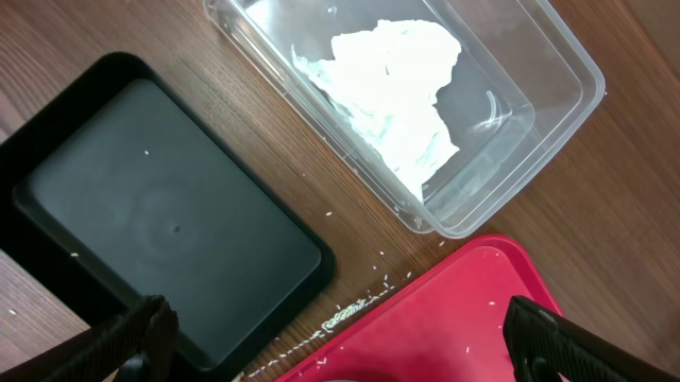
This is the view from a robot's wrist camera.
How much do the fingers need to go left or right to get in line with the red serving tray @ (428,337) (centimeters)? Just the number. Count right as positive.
9.3
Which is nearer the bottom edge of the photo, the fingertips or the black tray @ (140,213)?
the fingertips
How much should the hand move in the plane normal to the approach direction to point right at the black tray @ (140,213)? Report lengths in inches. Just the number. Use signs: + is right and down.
(-7.3, 3.4)
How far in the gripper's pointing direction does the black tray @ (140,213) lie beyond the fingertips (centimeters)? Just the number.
20.7
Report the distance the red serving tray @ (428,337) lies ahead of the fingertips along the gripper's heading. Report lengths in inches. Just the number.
7.4
